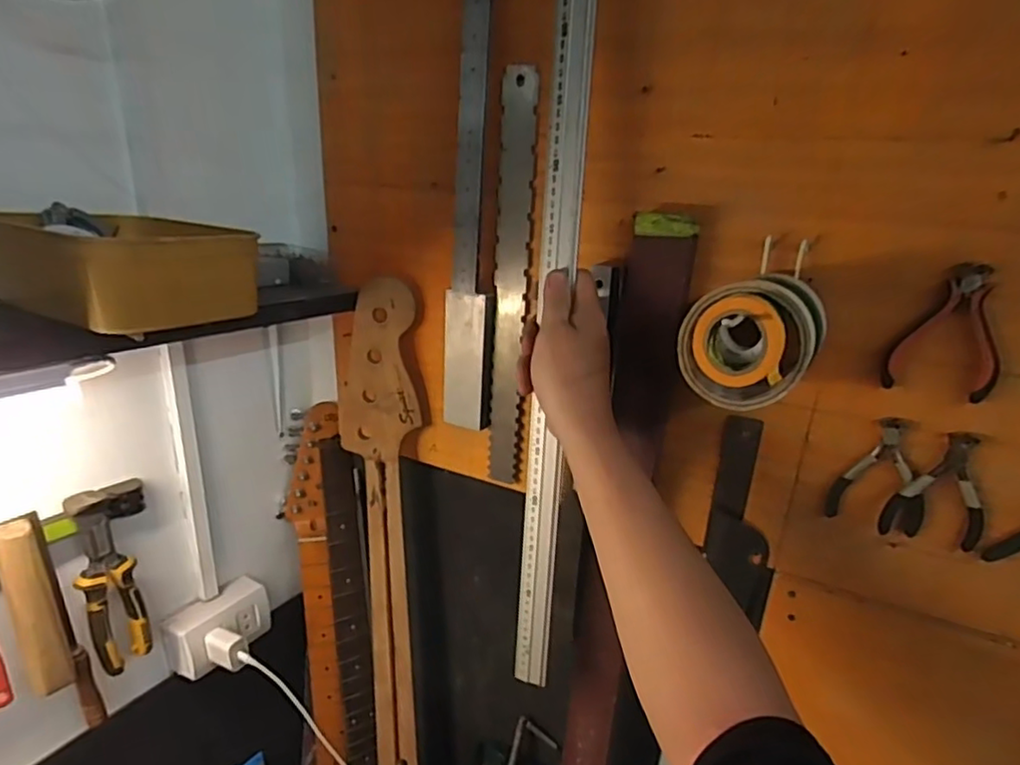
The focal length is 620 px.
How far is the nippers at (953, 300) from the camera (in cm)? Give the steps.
Edges: (971, 262), (972, 404)
Actual size ≈ 10.8 cm
Size in pixels = √((972 - 971)² + (404 - 262)²) = 142 px
Distance = focal length · actual size / size in pixels = 620 · 10.8 / 142 = 47.2 cm
